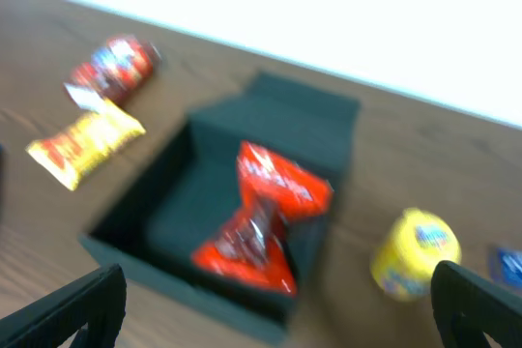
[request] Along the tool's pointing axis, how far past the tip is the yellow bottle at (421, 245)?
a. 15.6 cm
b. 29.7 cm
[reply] a
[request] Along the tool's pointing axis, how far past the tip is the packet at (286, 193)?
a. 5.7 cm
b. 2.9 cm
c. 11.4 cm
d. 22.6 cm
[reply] d
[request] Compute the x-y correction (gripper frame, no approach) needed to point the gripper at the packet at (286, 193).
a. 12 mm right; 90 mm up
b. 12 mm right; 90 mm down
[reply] b
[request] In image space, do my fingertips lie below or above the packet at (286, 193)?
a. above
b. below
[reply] b
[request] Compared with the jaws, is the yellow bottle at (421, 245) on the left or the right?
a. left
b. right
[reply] b
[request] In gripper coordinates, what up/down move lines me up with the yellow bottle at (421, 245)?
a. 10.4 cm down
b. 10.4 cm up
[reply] a
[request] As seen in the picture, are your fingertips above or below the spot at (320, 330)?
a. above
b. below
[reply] a
